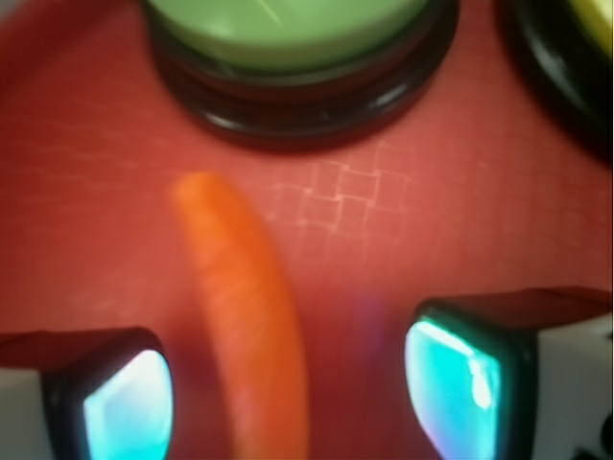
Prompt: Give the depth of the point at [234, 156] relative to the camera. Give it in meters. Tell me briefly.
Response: In this image, the depth of the point at [234, 156] is roughly 0.099 m.

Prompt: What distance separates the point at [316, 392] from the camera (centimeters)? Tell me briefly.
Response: Measured from the camera, the point at [316, 392] is 8.9 cm away.

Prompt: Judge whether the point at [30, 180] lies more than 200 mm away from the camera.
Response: No

